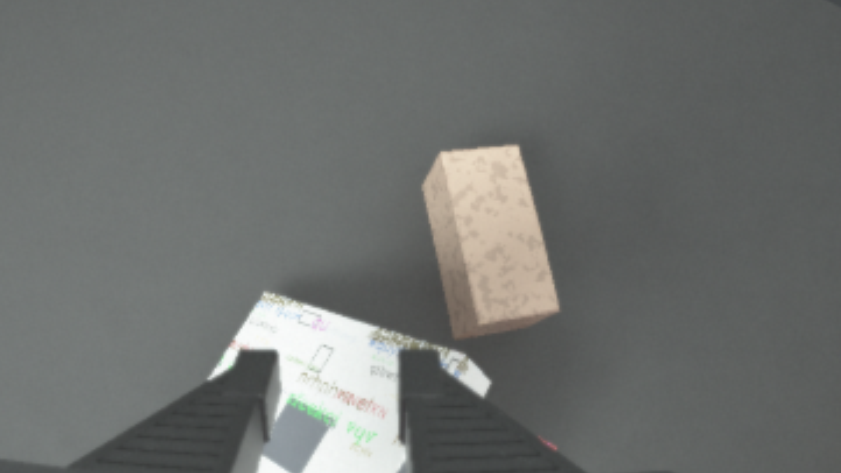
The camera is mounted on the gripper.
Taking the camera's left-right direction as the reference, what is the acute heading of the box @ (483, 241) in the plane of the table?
79 deg
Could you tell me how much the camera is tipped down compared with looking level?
68 deg
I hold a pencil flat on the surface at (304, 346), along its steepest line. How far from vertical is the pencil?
42 deg
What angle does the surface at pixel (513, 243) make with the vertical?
90 deg
